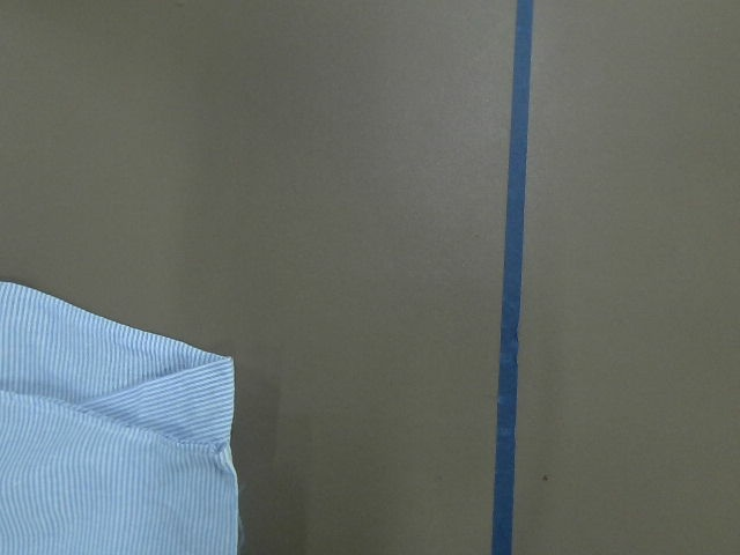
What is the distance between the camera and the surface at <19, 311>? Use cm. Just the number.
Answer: 30.0
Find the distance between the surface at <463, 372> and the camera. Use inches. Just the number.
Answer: 11.4
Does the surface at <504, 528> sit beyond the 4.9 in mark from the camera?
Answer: Yep.
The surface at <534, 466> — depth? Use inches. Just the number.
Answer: 11.0
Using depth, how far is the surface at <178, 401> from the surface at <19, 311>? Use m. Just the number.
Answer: 0.107
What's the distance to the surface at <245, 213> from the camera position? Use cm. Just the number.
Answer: 30.9
